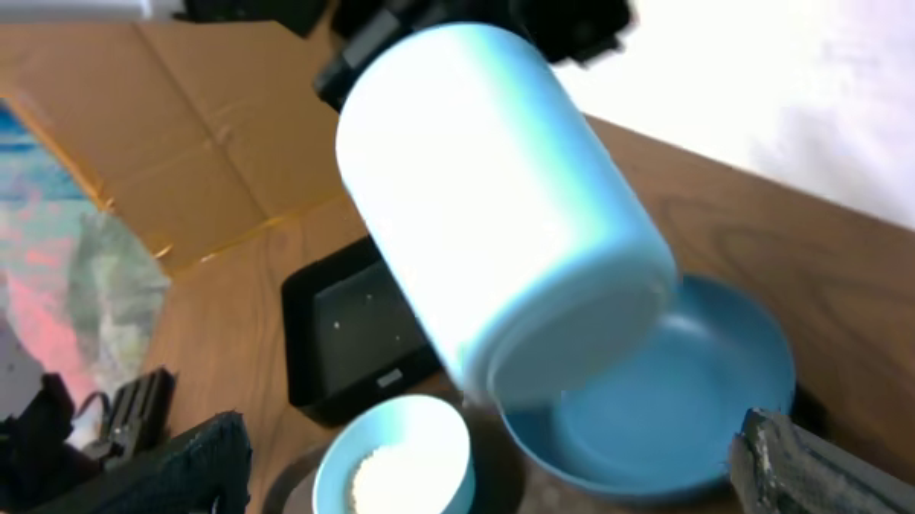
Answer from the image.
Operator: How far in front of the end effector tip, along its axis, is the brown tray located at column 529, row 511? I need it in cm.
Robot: 17.0
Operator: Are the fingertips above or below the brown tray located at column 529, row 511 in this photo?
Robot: above
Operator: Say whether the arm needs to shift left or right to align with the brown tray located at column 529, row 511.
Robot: right
